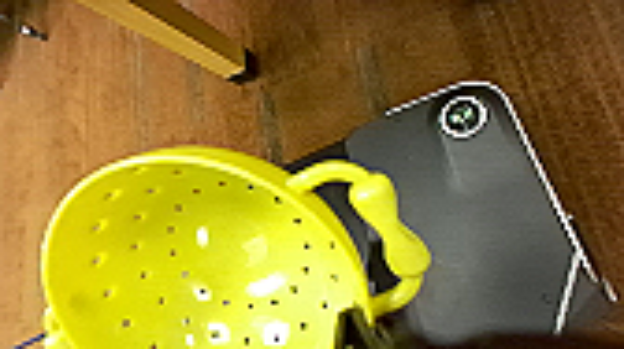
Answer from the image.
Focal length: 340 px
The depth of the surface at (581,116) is 60.6 cm.
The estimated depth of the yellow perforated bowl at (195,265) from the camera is 15.5 cm.
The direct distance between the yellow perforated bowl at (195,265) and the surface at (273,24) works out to 97.5 cm.
